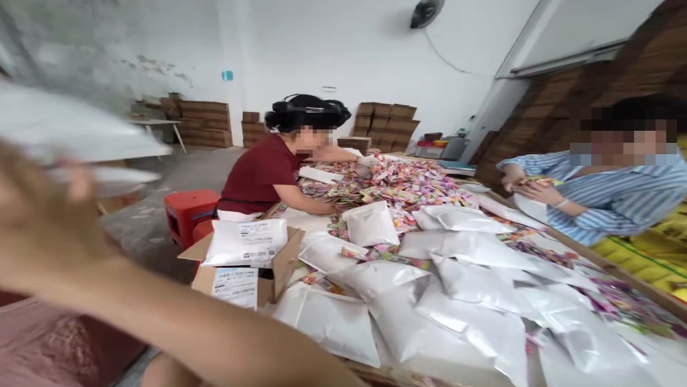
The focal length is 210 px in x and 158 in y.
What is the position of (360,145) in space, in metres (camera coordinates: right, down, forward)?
(0.149, -0.617, 2.190)

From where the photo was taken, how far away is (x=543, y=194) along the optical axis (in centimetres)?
98.4

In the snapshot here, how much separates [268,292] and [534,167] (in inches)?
58.55

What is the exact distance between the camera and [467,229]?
0.61 metres

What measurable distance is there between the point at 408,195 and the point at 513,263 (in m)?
0.47

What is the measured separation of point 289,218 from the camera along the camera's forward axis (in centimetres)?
83.1

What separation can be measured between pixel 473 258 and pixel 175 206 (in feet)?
4.73

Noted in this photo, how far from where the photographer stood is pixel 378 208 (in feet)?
2.41

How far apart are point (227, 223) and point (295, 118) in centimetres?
55.2

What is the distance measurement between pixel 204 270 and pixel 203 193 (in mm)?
1014

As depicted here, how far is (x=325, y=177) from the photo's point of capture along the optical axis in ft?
4.59

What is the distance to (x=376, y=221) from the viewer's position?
70.8 cm

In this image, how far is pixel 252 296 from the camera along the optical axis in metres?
0.29

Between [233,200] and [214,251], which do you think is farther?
[233,200]

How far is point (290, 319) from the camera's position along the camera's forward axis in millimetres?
369

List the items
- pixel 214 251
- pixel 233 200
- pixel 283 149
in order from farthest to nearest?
pixel 233 200
pixel 283 149
pixel 214 251

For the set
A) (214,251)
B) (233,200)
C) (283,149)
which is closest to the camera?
(214,251)

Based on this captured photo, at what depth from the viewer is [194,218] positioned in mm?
1080

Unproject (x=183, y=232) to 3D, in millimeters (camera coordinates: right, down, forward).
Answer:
(-980, 316, 1107)

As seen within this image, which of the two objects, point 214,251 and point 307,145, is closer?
point 214,251

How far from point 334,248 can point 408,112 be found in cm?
470.4

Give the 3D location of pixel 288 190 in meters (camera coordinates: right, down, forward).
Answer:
(-0.211, -0.015, 0.767)

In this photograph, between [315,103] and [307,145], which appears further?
[307,145]
